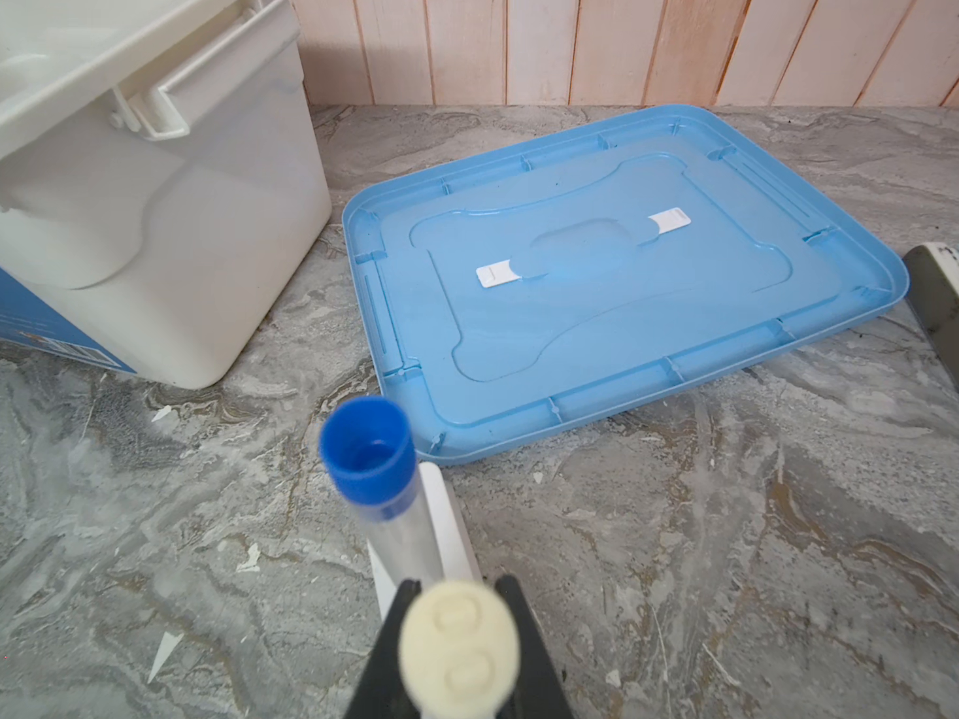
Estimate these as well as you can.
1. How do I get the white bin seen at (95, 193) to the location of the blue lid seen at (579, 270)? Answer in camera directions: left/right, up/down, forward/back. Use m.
0.236m to the right, 0.007m down, 0.130m forward
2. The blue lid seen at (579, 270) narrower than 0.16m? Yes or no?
no
